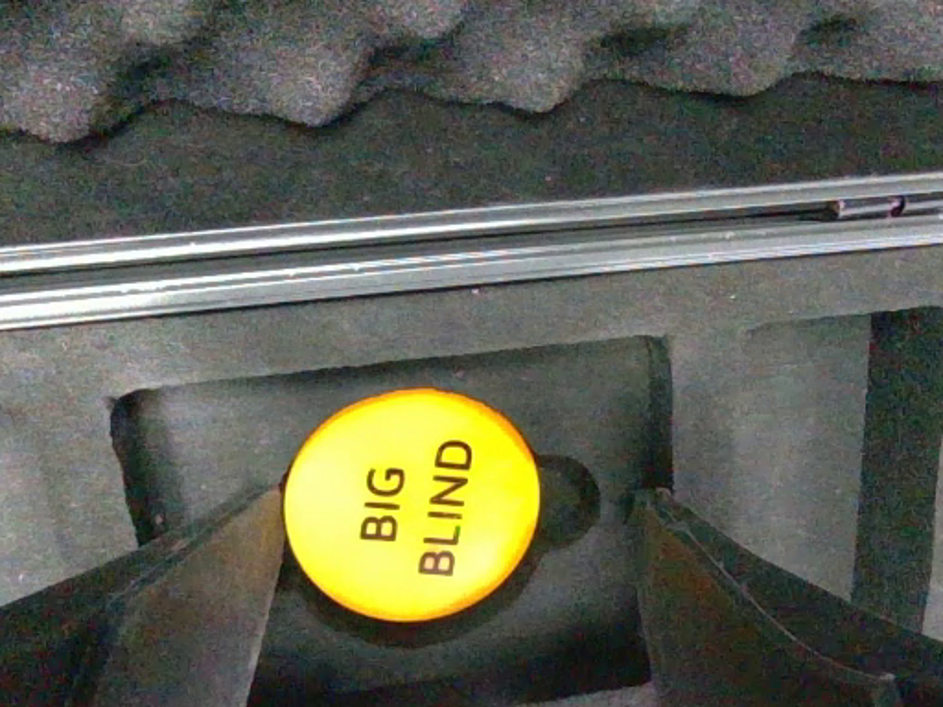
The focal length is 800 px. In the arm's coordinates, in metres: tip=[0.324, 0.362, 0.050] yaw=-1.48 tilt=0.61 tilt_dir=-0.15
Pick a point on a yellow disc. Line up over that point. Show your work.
Yellow disc: at (411, 490)
Going straight down, the gripper lands at: (451, 505)
Error right in the picture ≈ -0.008 m
Error up in the picture ≈ 0.008 m
Picture right, in the arm's axes = (cos(yaw), sin(yaw)) = (cos(-1.48), sin(-1.48)) = (0.091, -0.996)
Picture up, in the arm's axes = (-sin(yaw), cos(yaw)) = (0.996, 0.091)
Move = error right * picture right + error up * picture up = -0.008 * (0.091, -0.996) + 0.008 * (0.996, 0.091) = (0.007, 0.009) m
Target = tip + move = (0.324, 0.362) + (0.007, 0.009) = (0.331, 0.371) m
Length of the move = sqrt(0.007^2 + 0.009^2) = 0.011 m
Already lined up (within 0.02 m)? 0.011 < 0.02, so yes
